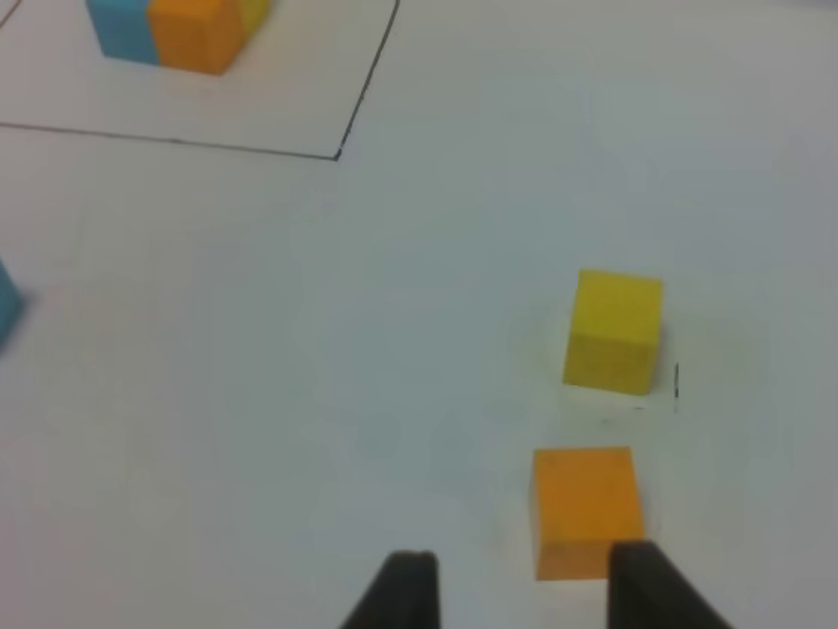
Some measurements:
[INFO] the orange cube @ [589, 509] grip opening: 1.7 inches
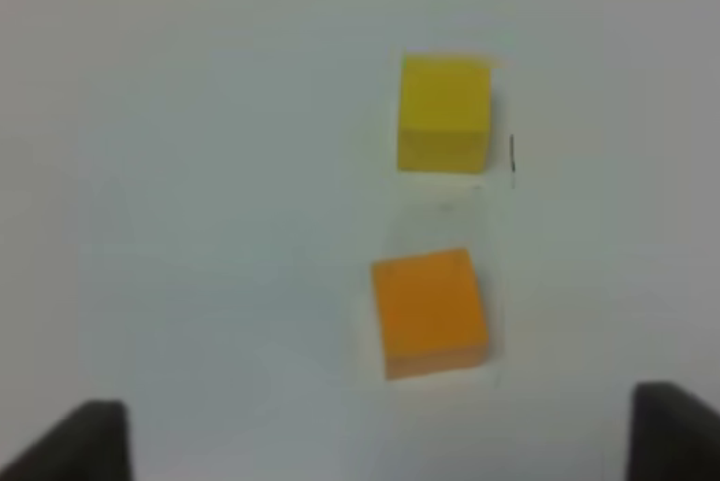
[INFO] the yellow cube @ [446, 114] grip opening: 1.6 inches
